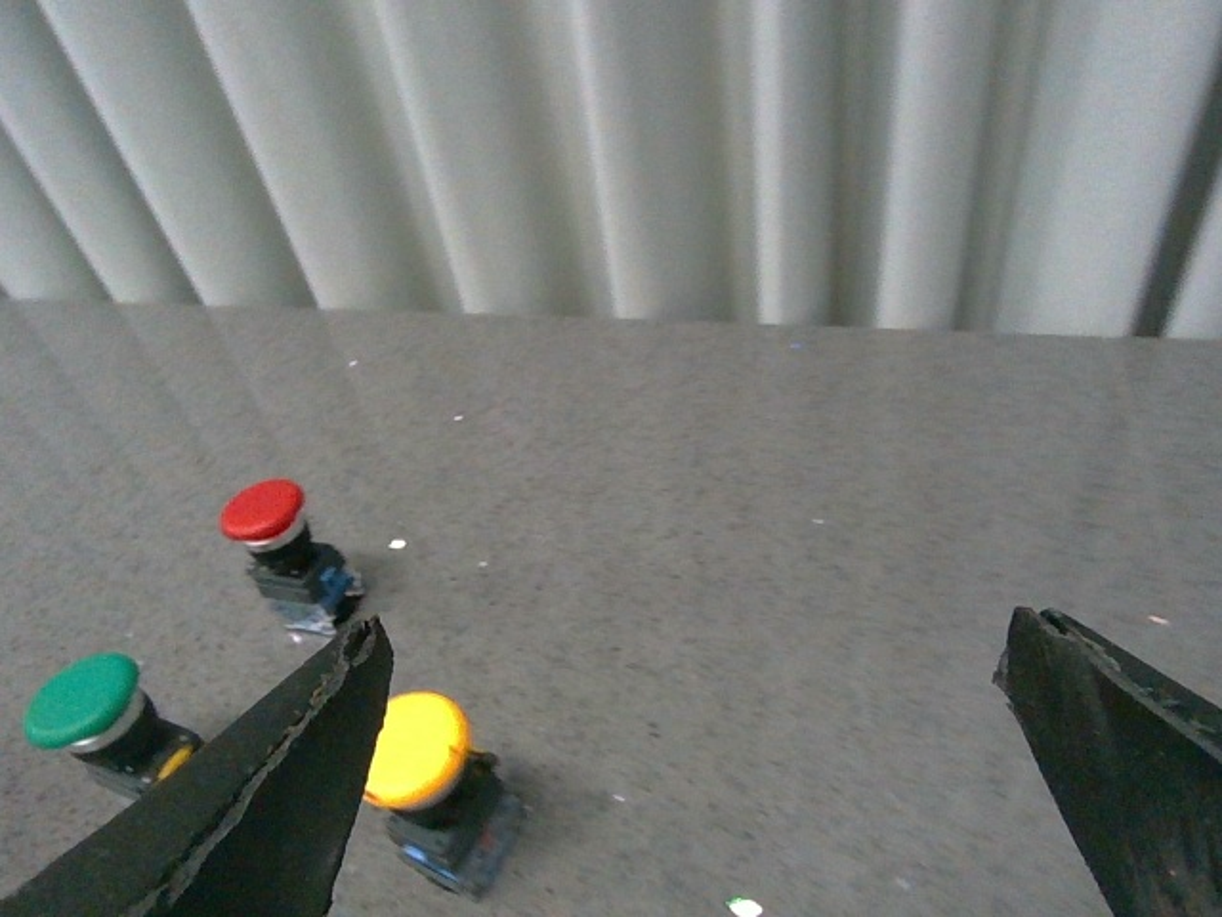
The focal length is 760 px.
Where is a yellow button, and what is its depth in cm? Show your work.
Position in the image: (422, 746)
Edges: (406, 809), (435, 694)
Size in the image = sqrt((435 - 406)^2 + (809 - 694)^2) = 119 px
Physical size ≈ 3.6 cm
Depth = focal length * physical size / size in the image = 760 * 3.6 / 119 = 23.0 cm
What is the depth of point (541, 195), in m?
0.60
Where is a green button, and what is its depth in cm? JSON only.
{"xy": [79, 705], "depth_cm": 27.4}
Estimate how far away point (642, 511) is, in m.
0.43
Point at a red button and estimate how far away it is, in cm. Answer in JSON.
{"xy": [260, 514], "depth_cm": 34.5}
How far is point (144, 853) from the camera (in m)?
0.06
